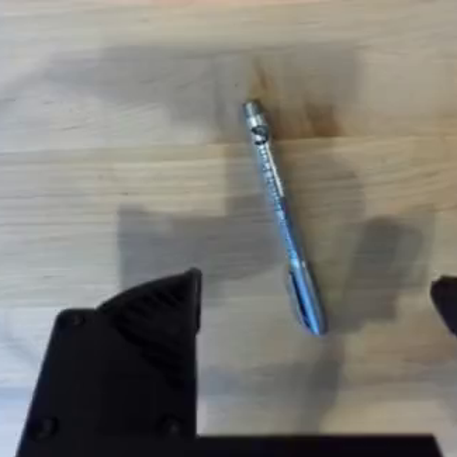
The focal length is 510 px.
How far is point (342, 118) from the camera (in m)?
0.292
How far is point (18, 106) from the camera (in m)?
0.283
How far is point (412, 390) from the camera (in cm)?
32.8
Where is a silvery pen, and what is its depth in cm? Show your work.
Location: (284, 217)
Edge pixels: (248, 101), (317, 334)
Apparent size = sqrt((317 - 248)^2 + (334 - 101)^2) = 243 px
Real size ≈ 14.3 cm
Depth = focal length * real size / apparent size = 510 * 14.3 / 243 = 30.0 cm
